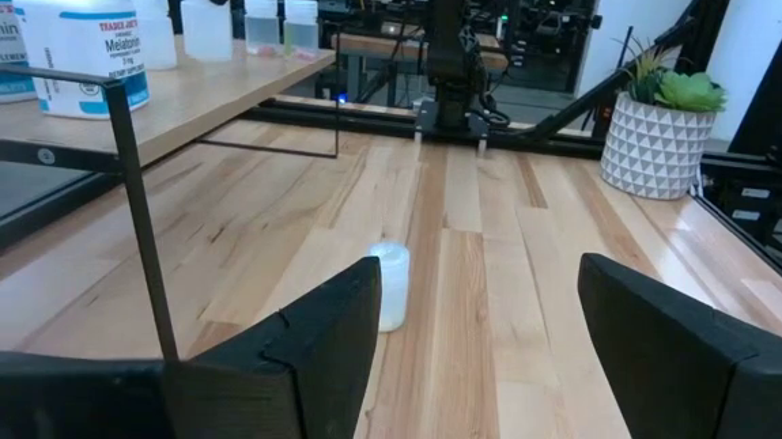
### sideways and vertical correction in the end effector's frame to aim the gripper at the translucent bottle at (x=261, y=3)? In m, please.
left: 0.184 metres and up: 0.089 metres

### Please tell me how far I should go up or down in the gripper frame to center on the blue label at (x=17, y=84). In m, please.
up: 0.032 metres

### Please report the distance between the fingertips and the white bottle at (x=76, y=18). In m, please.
0.250 metres

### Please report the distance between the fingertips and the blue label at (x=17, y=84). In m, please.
0.295 metres

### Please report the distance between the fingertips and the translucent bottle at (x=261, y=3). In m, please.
0.420 metres

